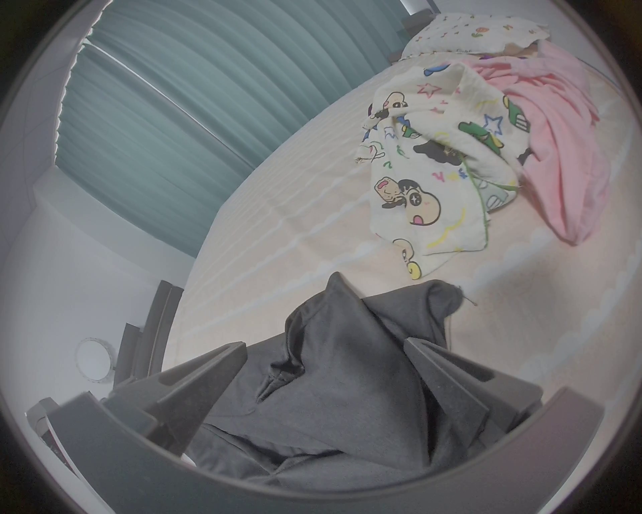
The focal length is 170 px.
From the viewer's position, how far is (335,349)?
13.9 centimetres

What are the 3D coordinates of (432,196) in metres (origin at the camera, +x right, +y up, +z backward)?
(0.087, 0.047, -0.117)

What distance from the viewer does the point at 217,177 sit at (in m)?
1.426

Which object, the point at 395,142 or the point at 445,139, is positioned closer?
the point at 445,139

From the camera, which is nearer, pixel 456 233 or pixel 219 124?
pixel 456 233

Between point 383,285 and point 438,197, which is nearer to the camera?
point 438,197

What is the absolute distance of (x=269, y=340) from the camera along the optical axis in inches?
7.87

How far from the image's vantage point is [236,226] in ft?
1.950

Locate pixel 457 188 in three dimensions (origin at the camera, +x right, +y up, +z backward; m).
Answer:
(0.104, 0.052, -0.107)

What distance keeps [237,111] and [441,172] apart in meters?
1.536

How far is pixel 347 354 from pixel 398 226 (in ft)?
0.383

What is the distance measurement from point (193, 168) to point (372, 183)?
1828mm

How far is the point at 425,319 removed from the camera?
3.60 inches

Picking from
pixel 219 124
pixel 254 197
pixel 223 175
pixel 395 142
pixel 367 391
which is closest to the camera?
pixel 367 391

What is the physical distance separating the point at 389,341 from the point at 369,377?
1.25 inches

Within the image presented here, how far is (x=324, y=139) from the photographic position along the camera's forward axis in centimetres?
46.1

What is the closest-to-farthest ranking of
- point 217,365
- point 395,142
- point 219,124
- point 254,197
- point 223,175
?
point 217,365
point 395,142
point 254,197
point 219,124
point 223,175

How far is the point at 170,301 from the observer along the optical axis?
5.292 ft

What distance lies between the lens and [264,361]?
0.617 ft

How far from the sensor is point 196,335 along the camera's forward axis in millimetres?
394

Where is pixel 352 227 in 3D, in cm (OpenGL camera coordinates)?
(3.9, 3.6, -21.0)

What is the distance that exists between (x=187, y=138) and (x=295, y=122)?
0.936 meters

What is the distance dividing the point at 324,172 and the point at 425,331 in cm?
32.9
